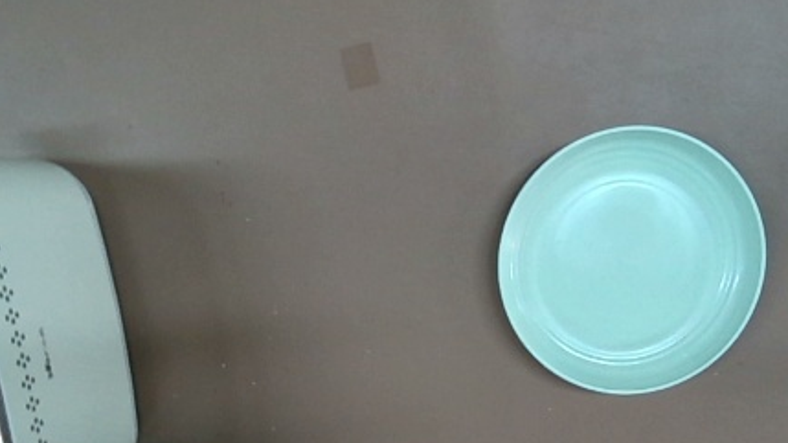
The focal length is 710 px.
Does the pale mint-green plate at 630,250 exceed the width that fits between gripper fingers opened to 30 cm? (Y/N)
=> N.
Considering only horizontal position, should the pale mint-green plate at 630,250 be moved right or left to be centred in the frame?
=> Left.
